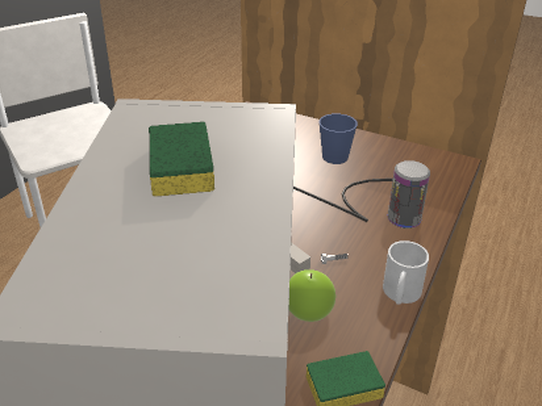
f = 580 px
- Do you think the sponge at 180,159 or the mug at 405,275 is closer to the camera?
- The sponge
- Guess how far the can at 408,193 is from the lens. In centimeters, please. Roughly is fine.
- 111cm
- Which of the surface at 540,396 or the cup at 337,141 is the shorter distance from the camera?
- The cup at 337,141
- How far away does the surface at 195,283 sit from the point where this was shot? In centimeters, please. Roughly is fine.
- 47cm
